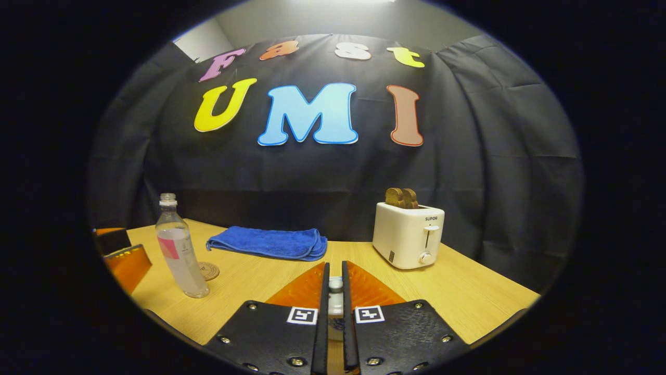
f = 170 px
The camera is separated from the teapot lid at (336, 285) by 10.3 centimetres.
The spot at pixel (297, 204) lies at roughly 55.4 centimetres from the camera.
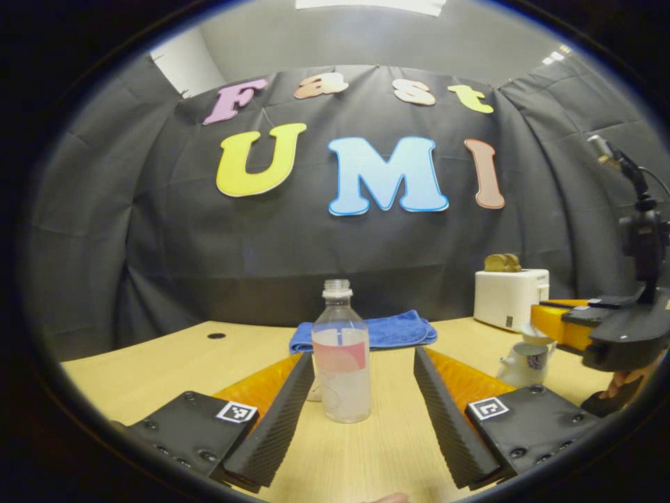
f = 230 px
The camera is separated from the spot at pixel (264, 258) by 65.4 centimetres.
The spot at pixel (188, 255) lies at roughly 66.8 centimetres from the camera.
